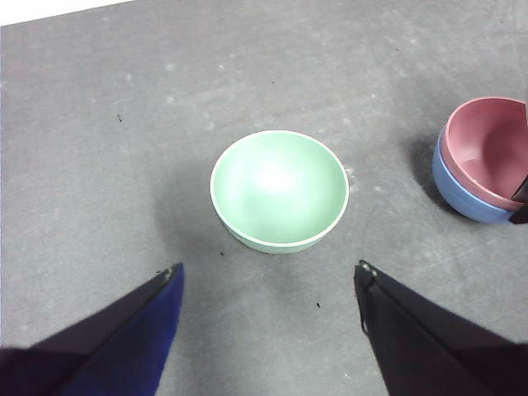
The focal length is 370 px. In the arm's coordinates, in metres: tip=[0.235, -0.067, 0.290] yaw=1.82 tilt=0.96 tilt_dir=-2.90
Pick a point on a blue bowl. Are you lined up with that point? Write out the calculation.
Blue bowl: pixel (464, 202)
Going straight down, the gripper lands at: (269, 393)
Offset right in the picture ≈ 0.214 m
Offset up in the picture ≈ 0.178 m
Picture right, in the arm's axes = (cos(yaw), sin(yaw)) = (cos(1.82), sin(1.82)) = (-0.247, 0.969)
Picture up, in the arm's axes = (-sin(yaw), cos(yaw)) = (-0.969, -0.247)
Move = offset right × picture right + offset up × picture up = 0.214 × (-0.247, 0.969) + 0.178 × (-0.969, -0.247) = (-0.225, 0.163) m
Target = tip + move = (0.235, -0.067) + (-0.225, 0.163) = (0.010, 0.096) m
Distance to move = √((-0.225)² + 0.163²) = 0.278 m
Lined up (within 0.02 m)? 0.278 ≥ 0.02, so no
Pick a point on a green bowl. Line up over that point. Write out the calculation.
Green bowl: pixel (279, 183)
Going straight down, the gripper lands at: (269, 393)
Offset right in the picture ≈ 0.013 m
Offset up in the picture ≈ 0.236 m
Picture right, in the arm's axes = (cos(yaw), sin(yaw)) = (cos(1.82), sin(1.82)) = (-0.247, 0.969)
Picture up, in the arm's axes = (-sin(yaw), cos(yaw)) = (-0.969, -0.247)
Move = offset right × picture right + offset up × picture up = 0.013 × (-0.247, 0.969) + 0.236 × (-0.969, -0.247) = (-0.232, -0.046) m
Target = tip + move = (0.235, -0.067) + (-0.232, -0.046) = (0.003, -0.113) m
Distance to move = √((-0.232)² + (-0.046)²) = 0.237 m
Lined up to begin with (within 0.02 m)? 0.237 ≥ 0.02, so no
